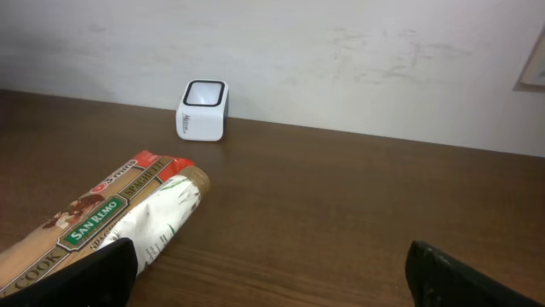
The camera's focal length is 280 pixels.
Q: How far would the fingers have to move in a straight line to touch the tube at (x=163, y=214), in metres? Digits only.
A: 0.239
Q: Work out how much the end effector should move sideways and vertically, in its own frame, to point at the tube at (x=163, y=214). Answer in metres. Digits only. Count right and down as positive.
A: [-0.118, 0.115]
